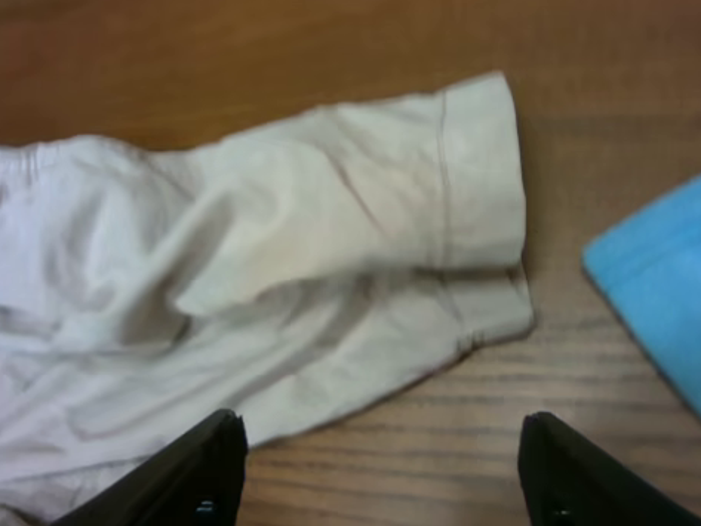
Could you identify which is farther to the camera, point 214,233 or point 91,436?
point 91,436

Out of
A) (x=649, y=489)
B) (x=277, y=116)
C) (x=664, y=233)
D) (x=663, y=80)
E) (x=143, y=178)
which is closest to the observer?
(x=649, y=489)

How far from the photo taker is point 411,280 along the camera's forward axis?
208 mm

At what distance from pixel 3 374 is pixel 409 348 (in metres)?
0.23

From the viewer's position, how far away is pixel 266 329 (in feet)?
0.73

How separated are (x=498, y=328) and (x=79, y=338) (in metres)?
0.20

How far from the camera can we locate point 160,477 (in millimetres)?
67

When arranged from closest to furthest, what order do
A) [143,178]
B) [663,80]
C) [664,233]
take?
1. [664,233]
2. [663,80]
3. [143,178]

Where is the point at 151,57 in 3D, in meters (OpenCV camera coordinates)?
(-0.144, -0.151, 0.358)

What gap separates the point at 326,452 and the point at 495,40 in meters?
0.22

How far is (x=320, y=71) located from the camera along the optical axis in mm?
287

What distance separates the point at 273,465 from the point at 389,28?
242 millimetres

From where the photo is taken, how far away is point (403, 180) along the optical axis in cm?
19.6

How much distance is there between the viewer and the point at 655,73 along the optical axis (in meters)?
0.21

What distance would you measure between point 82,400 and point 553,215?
0.25 m

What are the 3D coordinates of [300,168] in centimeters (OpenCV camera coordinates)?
(-2.2, -4.1, 21.1)

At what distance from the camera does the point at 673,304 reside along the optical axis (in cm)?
16.8

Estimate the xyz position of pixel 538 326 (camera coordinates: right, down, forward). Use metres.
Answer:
(0.077, 0.026, 0.191)

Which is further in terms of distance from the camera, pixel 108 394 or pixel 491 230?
pixel 108 394

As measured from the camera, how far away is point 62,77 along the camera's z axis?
0.39m

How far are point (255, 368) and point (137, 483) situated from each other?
0.522 ft

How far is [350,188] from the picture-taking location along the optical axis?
20.1 cm

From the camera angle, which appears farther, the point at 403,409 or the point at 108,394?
the point at 108,394
